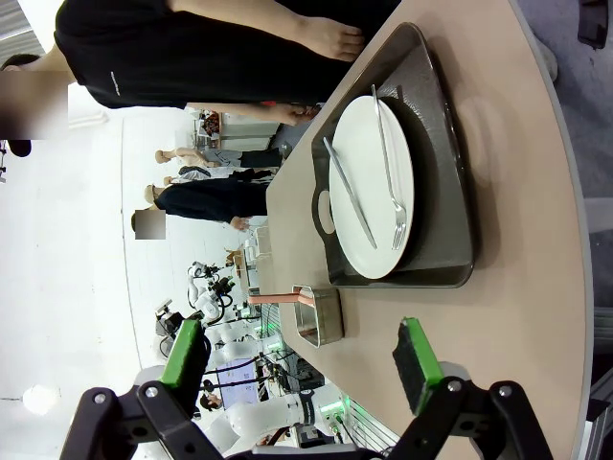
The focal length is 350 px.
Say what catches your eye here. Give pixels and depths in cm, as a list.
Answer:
- tray (442, 172): 35.1 cm

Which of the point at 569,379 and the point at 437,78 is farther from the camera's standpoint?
the point at 437,78

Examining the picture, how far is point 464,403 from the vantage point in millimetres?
91

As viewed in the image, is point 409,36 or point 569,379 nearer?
point 569,379

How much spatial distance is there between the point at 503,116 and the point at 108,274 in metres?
4.717

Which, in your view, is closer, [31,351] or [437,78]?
[437,78]

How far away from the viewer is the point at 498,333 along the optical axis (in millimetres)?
290

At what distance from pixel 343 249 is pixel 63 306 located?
15.416 feet

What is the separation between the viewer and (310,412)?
1.076 meters

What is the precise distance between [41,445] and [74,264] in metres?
3.003

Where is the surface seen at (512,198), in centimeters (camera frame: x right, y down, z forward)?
(18.0, -3.4, 26.6)

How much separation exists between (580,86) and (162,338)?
5.547ft

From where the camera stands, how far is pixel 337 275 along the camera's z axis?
64.0 centimetres

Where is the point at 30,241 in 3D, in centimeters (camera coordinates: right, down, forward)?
(-373.7, 6.0, 360.5)

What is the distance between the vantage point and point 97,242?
3.966 m

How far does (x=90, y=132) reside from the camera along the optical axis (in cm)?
391.7

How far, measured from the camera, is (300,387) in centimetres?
213.6

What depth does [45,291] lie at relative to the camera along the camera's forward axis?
3675 mm
